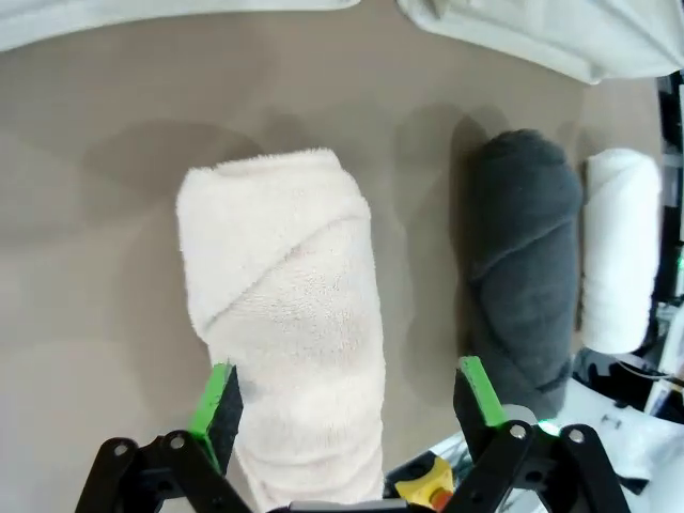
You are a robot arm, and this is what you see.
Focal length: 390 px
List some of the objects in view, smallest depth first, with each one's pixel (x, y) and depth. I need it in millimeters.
cream rolled towel: [277, 252]; 138 mm
dark gray rolled towel: [527, 198]; 212 mm
white rolled towel: [622, 207]; 292 mm
yellow plastic object: [421, 490]; 454 mm

